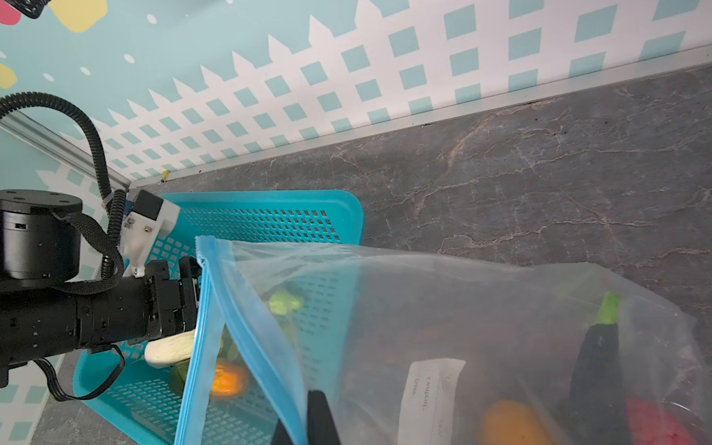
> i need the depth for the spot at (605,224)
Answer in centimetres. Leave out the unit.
33
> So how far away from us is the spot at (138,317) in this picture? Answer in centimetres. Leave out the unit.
27
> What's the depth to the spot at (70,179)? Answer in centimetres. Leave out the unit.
63
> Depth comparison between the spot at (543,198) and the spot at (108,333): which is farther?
spot at (543,198)
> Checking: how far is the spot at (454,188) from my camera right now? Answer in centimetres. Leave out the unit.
40
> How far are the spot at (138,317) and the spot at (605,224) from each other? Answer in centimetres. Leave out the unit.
43
